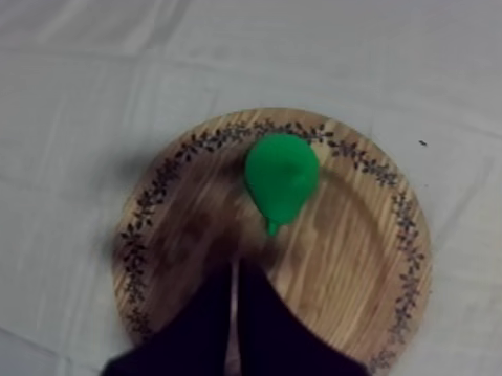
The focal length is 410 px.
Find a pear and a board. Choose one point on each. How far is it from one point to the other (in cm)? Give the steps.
Pear: at (281, 175), depth: about 33.3 cm
Board: at (358, 256), depth: about 37.5 cm
Gap in the image plane: about 10.9 cm
Depth gap = 37.5 - 33.3 = 4.2 cm
Total distance = sqrt(gap in the image plane^2 + depth gap^2) = sqrt(10.9^2 + 4.2^2) = 11.7 cm
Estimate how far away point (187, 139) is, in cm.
39.2
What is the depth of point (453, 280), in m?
0.371
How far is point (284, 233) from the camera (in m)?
0.382
